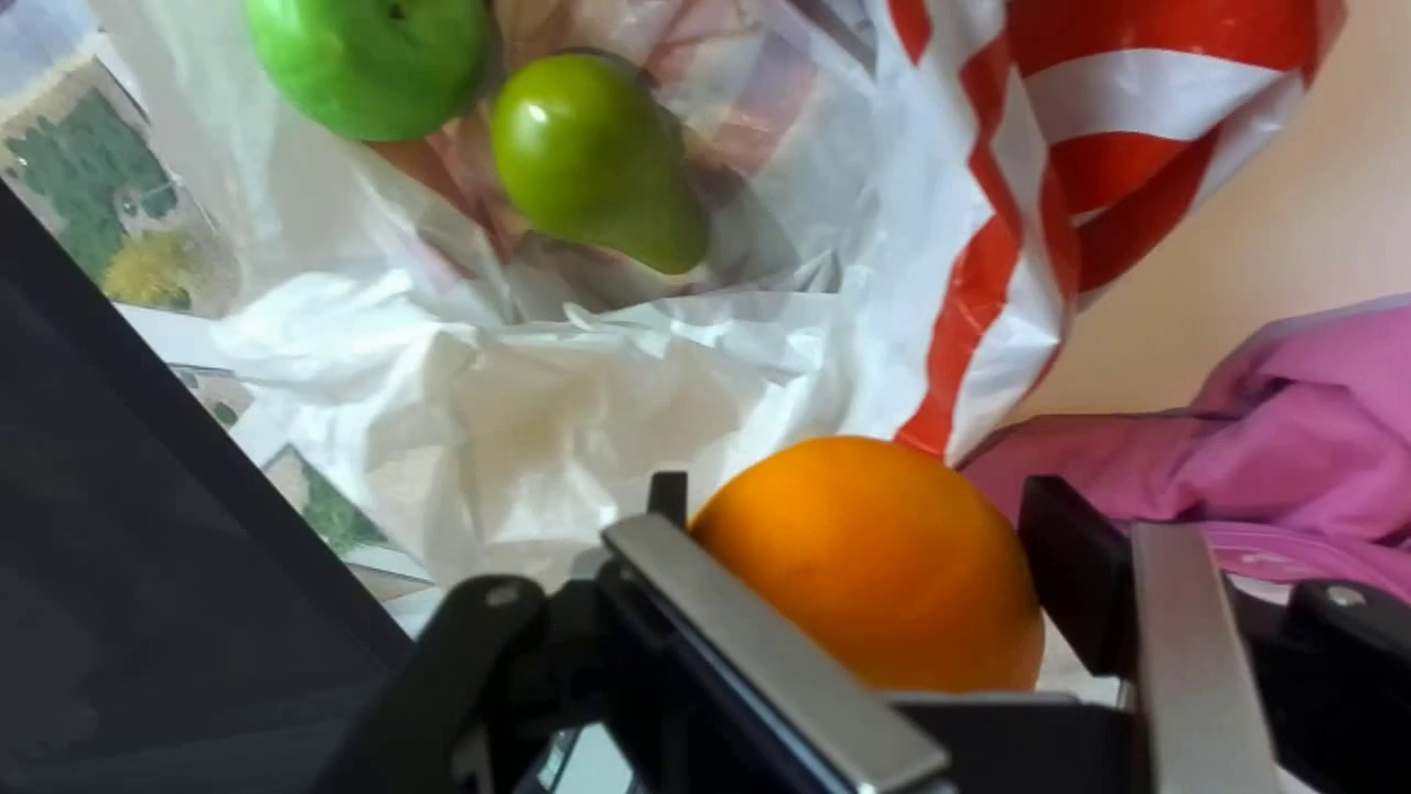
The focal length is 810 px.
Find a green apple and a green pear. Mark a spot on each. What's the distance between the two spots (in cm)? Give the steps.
Green apple: at (370, 61), depth ≈ 26.2 cm
Green pear: at (595, 159), depth ≈ 27.9 cm
Offset across the image ≈ 7.5 cm
Depth offset = 27.9 - 26.2 = 1.7 cm
Total distance = sqrt(offset across the image^2 + depth offset^2) = sqrt(7.5^2 + 1.7^2) = 7.7 cm
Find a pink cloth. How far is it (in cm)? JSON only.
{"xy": [1313, 430], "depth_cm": 28.3}
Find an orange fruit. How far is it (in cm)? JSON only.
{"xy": [870, 575], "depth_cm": 13.6}
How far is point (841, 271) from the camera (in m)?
0.335
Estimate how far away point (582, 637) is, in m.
0.111
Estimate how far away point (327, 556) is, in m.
0.959
